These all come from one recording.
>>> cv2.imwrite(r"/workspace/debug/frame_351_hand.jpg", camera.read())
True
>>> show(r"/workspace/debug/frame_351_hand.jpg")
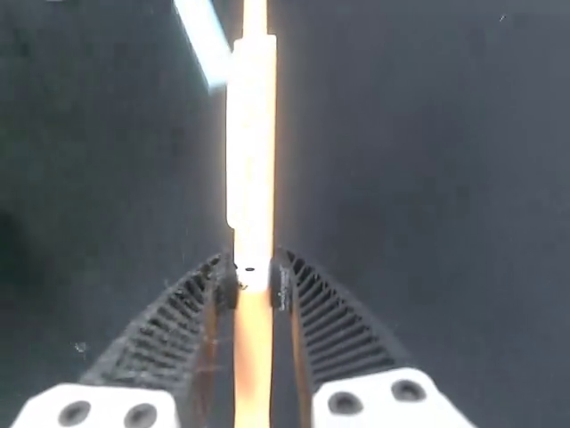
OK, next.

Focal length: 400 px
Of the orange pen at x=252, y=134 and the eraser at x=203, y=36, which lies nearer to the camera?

Of the orange pen at x=252, y=134 and the eraser at x=203, y=36, the shallower in depth is the orange pen.

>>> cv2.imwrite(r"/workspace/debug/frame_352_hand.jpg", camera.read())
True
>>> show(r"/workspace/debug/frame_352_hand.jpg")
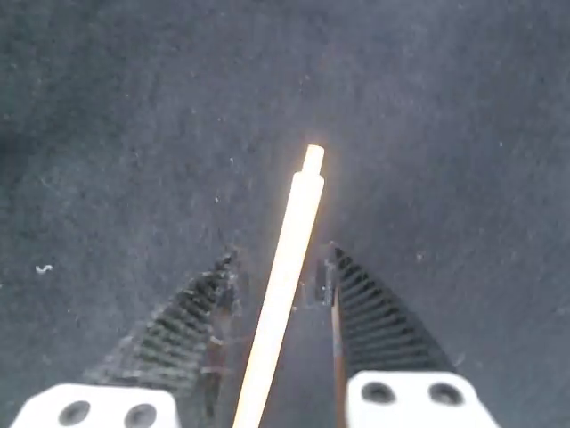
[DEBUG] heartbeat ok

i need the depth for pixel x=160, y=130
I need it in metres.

The distance between the camera and pixel x=160, y=130 comes out to 0.137 m.

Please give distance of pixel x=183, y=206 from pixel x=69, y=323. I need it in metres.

Between pixel x=183, y=206 and pixel x=69, y=323, the distance is 0.061 m.

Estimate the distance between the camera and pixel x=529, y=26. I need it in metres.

Pixel x=529, y=26 lies at roughly 0.146 m from the camera.

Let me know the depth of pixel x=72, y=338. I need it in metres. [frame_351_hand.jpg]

The camera sees pixel x=72, y=338 at a depth of 0.209 m.

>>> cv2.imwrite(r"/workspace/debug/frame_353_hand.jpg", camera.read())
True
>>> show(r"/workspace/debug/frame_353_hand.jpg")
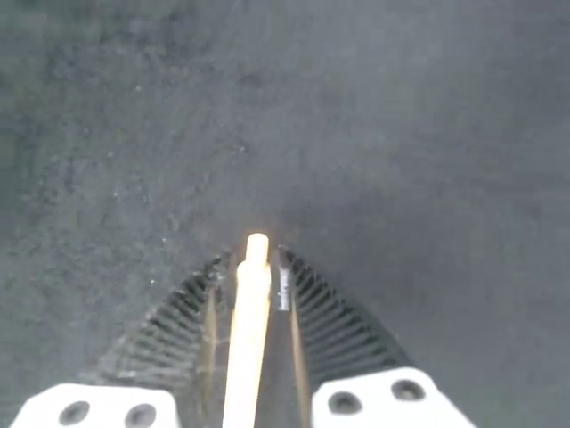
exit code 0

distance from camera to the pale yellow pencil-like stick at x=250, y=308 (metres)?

Looking through the camera, the pale yellow pencil-like stick at x=250, y=308 is about 0.125 m away.

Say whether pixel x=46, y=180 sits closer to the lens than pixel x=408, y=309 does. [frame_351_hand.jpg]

yes

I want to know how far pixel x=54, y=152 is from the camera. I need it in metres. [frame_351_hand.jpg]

The depth at pixel x=54, y=152 is 0.216 m.

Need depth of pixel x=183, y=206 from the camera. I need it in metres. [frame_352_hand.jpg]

Pixel x=183, y=206 is at a depth of 0.146 m.

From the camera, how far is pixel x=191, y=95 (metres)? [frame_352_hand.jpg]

Pixel x=191, y=95 sits 0.136 m from the camera.

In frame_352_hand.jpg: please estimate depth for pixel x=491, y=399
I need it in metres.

Pixel x=491, y=399 is at a depth of 0.192 m.

